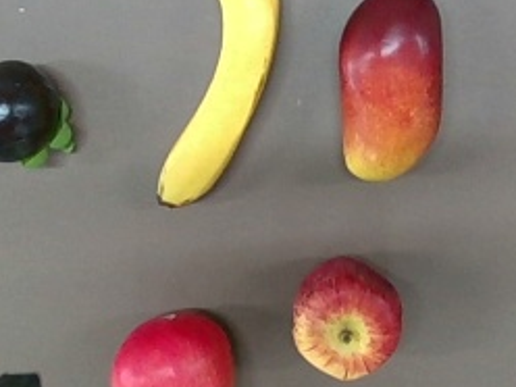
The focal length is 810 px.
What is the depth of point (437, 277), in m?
0.541
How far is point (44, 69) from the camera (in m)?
0.525
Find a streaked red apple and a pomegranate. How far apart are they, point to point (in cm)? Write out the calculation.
Streaked red apple: pixel (346, 304), depth ≈ 48.3 cm
Pomegranate: pixel (171, 381), depth ≈ 48.3 cm
Difference across the image ≈ 11.5 cm
Depth difference = 48.3 - 48.3 = 0.0 cm
Distance = sqrt(difference across the image^2 + depth difference^2) = sqrt(11.5^2 + 0.0^2) = 11.5 cm
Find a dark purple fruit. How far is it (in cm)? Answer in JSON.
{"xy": [9, 111], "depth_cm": 47.7}
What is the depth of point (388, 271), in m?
0.541
